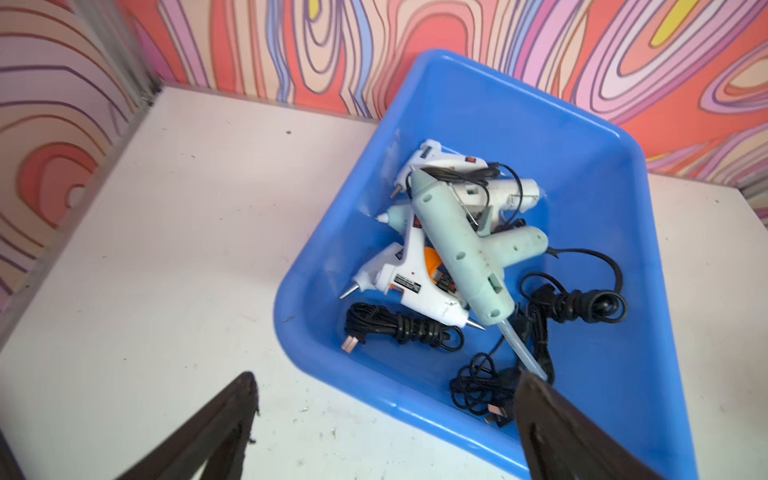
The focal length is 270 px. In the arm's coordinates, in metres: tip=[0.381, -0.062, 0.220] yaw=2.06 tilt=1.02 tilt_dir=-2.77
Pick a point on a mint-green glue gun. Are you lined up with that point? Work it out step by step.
Mint-green glue gun: pixel (461, 249)
Spot straight below the gripper: (361, 395)
Gap right in the picture ≈ 0.095 m
Gap up in the picture ≈ 0.117 m
Picture right, in the arm's axes = (cos(yaw), sin(yaw)) = (cos(2.06), sin(2.06)) = (-0.470, 0.883)
Picture up, in the arm's axes = (-sin(yaw), cos(yaw)) = (-0.883, -0.470)
Move = gap right × picture right + gap up × picture up = 0.095 × (-0.470, 0.883) + 0.117 × (-0.883, -0.470) = (-0.148, 0.029) m
Goal = tip + move = (0.381, -0.062) + (-0.148, 0.029) = (0.233, -0.033) m
Length of the move = √((-0.148)² + 0.029²) = 0.151 m
Lined up (within 0.02 m)? 0.151 ≥ 0.02, so no
